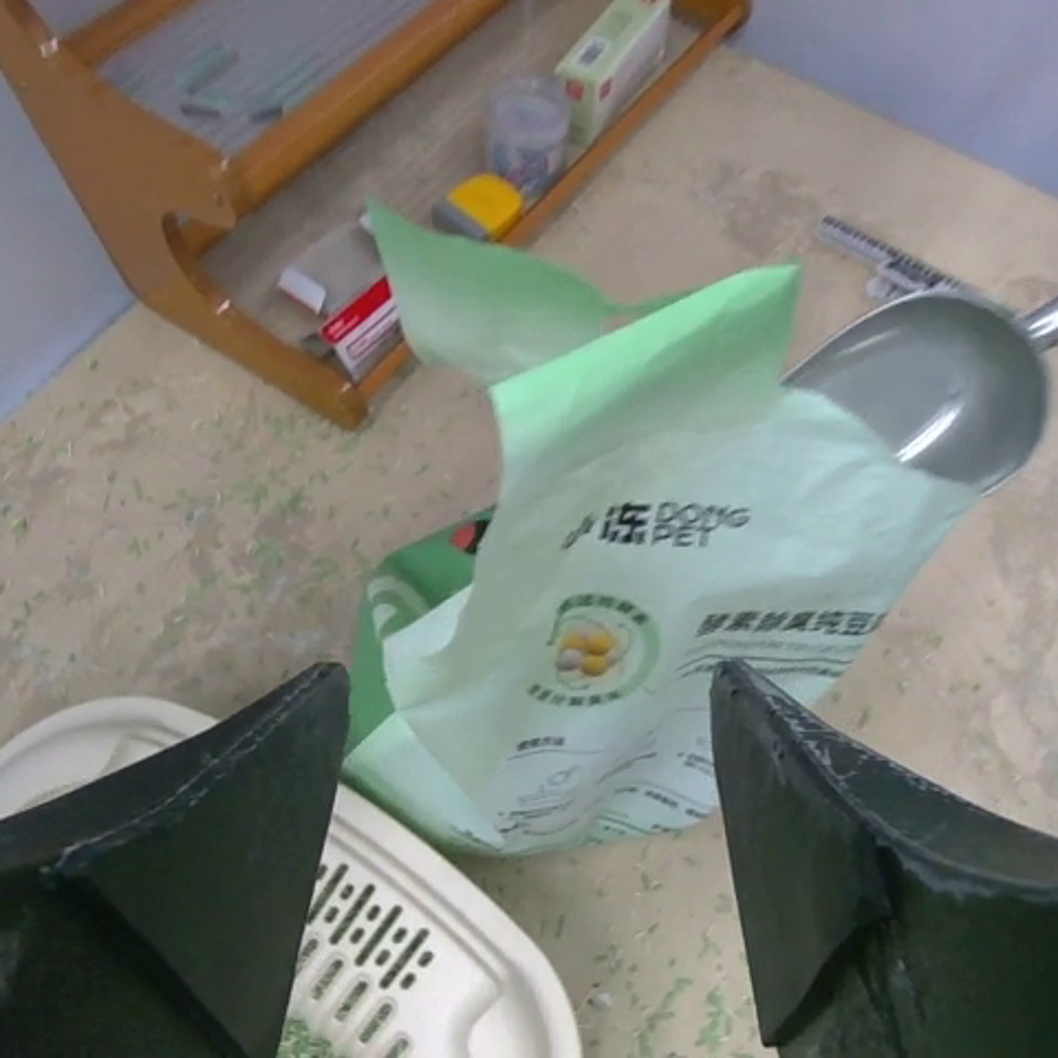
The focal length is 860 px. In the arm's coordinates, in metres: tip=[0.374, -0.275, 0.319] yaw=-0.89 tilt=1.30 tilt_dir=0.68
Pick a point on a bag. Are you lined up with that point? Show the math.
Bag: at (693, 516)
Going straight down, the gripper lands at: (543, 855)
Error right in the picture ~ 0.046 m
Error up in the picture ~ 0.080 m
Picture right, in the arm's axes = (cos(yaw), sin(yaw)) = (cos(-0.89), sin(-0.89)) = (0.629, -0.777)
Picture up, in the arm's axes = (-sin(yaw), cos(yaw)) = (0.777, 0.629)
Move = error right * picture right + error up * picture up = 0.046 * (0.629, -0.777) + 0.080 * (0.777, 0.629) = (0.091, 0.015) m
Target = tip + move = (0.374, -0.275) + (0.091, 0.015) = (0.465, -0.260) m
Length of the move = sqrt(0.091**2 + 0.015**2) = 0.092 m
Lined up (within 0.02 m)? 0.092 >= 0.02, so no
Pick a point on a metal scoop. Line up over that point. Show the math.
Metal scoop: at (940, 369)
Going straight down, the gripper lands at: (543, 855)
Error right in the picture ~ 0.142 m
Error up in the picture ~ 0.149 m
Picture right, in the arm's axes = (cos(yaw), sin(yaw)) = (cos(-0.89), sin(-0.89)) = (0.629, -0.777)
Picture up, in the arm's axes = (-sin(yaw), cos(yaw)) = (0.777, 0.629)
Move = error right * picture right + error up * picture up = 0.142 * (0.629, -0.777) + 0.149 * (0.777, 0.629) = (0.205, -0.017) m
Target = tip + move = (0.374, -0.275) + (0.205, -0.017) = (0.579, -0.292) m
Length of the move = sqrt(0.205**2 + (-0.017)**2) = 0.206 m
Already lined up (within 0.02 m)? 0.206 >= 0.02, so no
